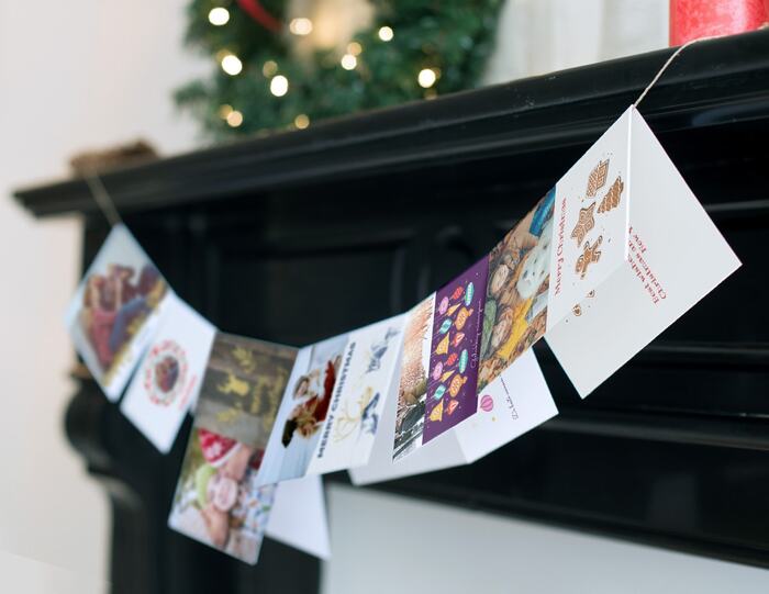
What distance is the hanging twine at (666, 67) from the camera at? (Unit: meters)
0.860 metres.

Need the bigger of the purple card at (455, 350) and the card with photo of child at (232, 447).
The card with photo of child.

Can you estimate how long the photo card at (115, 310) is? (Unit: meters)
0.182 metres.

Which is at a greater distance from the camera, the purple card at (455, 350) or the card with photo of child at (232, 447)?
The card with photo of child.

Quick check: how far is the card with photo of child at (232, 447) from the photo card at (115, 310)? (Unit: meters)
0.238 metres.

